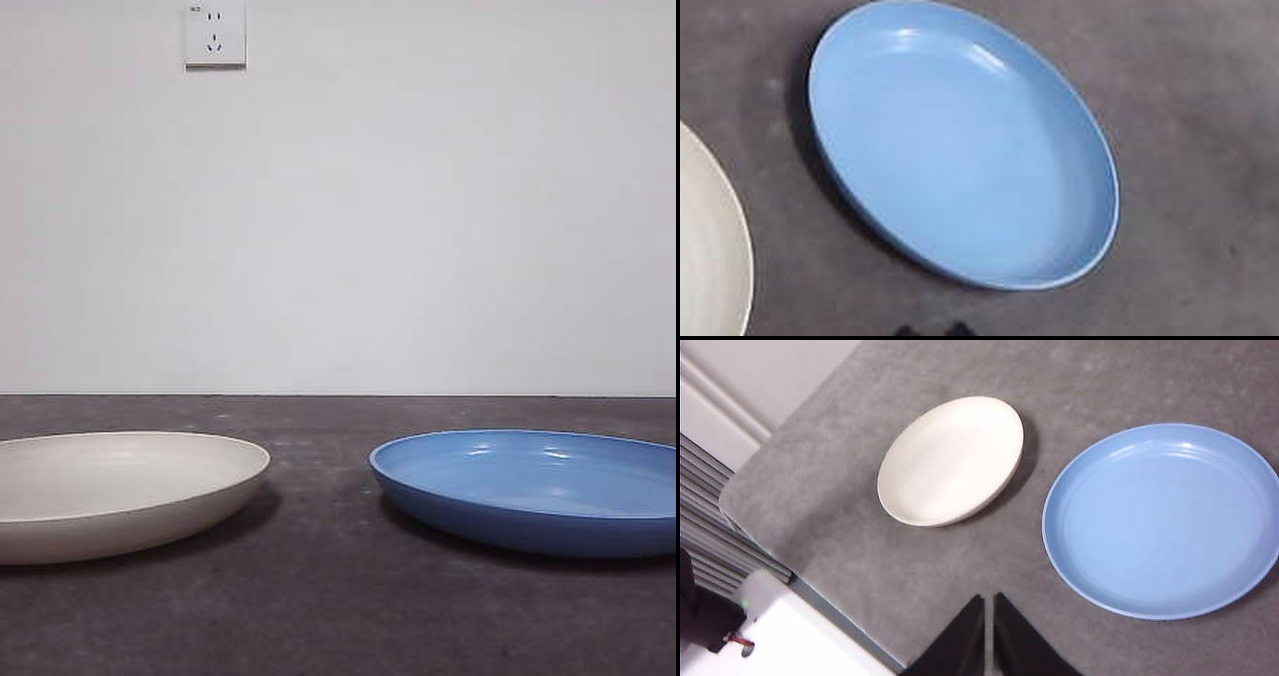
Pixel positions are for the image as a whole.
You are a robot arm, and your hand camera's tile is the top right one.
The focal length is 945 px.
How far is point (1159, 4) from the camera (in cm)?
77.6
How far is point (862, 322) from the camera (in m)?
0.454
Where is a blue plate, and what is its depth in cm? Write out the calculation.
Pixel: (963, 141)
Edges: (818, 42), (1106, 252)
Size in pixels = sqrt((1106 - 818)^2 + (252 - 42)^2) = 356 px
Physical size ≈ 19.9 cm
Distance = focal length * physical size / size in pixels = 945 * 19.9 / 356 = 52.8 cm
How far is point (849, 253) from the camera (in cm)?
47.5
